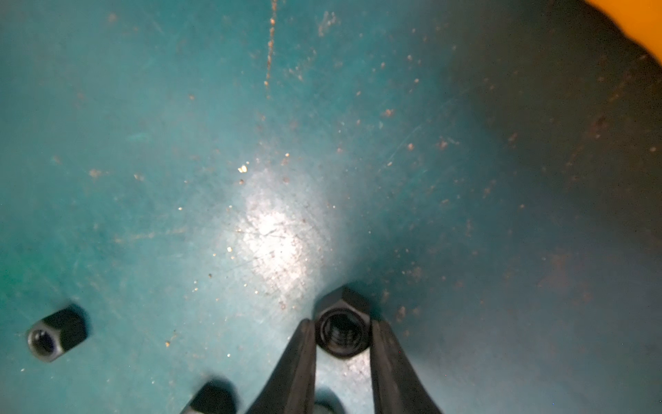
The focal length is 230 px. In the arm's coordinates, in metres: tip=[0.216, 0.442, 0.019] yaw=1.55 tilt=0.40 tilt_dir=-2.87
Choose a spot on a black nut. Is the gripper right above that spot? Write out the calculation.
Black nut: pixel (341, 338)
Spot straight below the gripper: (338, 335)
Error right in the image ≈ 0.002 m
Error up in the image ≈ 0.003 m
Image right, in the arm's axes = (cos(yaw), sin(yaw)) = (cos(1.55), sin(1.55)) = (0.021, 1.000)
Image up, in the arm's axes = (-sin(yaw), cos(yaw)) = (-1.000, 0.021)
Move = error right × image right + error up × image up = 0.002 × (0.021, 1.000) + 0.003 × (-1.000, 0.021) = (-0.003, 0.002) m
New position = tip + move = (0.216, 0.442) + (-0.003, 0.002) = (0.213, 0.444) m
Distance to move = √((-0.003)² + 0.002²) = 0.004 m
Lined up (within 0.02 m)? 0.004 < 0.02, so yes
